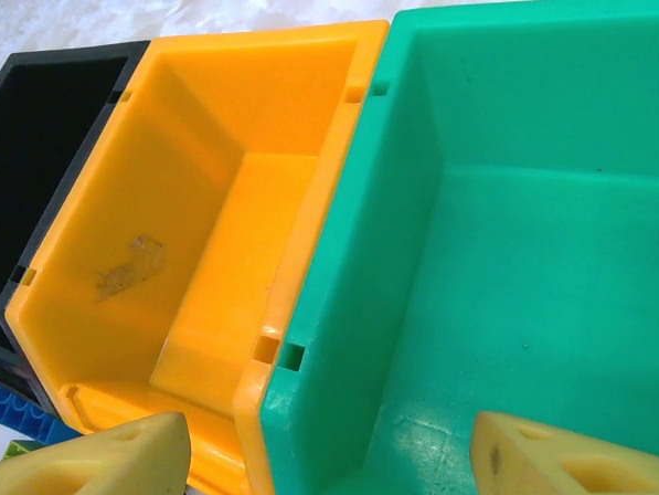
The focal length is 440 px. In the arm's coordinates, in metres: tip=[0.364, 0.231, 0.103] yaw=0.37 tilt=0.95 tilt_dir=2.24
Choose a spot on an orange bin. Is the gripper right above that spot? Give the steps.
Orange bin: pixel (152, 306)
Going straight down, the gripper lands at: (416, 449)
Offset right in the picture ≈ -0.123 m
Offset up in the picture ≈ 0.069 m
Picture right, in the arm's axes = (cos(yaw), sin(yaw)) = (cos(0.37), sin(0.37)) = (0.932, 0.362)
Picture up, in the arm's axes = (-sin(yaw), cos(yaw)) = (-0.362, 0.932)
Move = offset right * picture right + offset up * picture up = -0.123 * (0.932, 0.362) + 0.069 * (-0.362, 0.932) = (-0.140, 0.020) m
New position = tip + move = (0.364, 0.231) + (-0.140, 0.020) = (0.224, 0.251) m
Distance to move = sqrt((-0.140)^2 + 0.020^2) = 0.141 m
Lined up (within 0.02 m)? 0.141 >= 0.02, so no
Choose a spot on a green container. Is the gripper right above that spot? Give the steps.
Green container: pixel (496, 270)
Going straight down, the gripper lands at: (416, 449)
Offset right in the picture ≈ 0.039 m
Offset up in the picture ≈ 0.068 m
Picture right, in the arm's axes = (cos(yaw), sin(yaw)) = (cos(0.37), sin(0.37)) = (0.932, 0.362)
Picture up, in the arm's axes = (-sin(yaw), cos(yaw)) = (-0.362, 0.932)
Move = offset right * picture right + offset up * picture up = 0.039 * (0.932, 0.362) + 0.068 * (-0.362, 0.932) = (0.012, 0.077) m
New position = tip + move = (0.364, 0.231) + (0.012, 0.077) = (0.376, 0.308) m
Distance to move = sqrt(0.012^2 + 0.077^2) = 0.078 m
Lined up (within 0.02 m)? 0.078 >= 0.02, so no
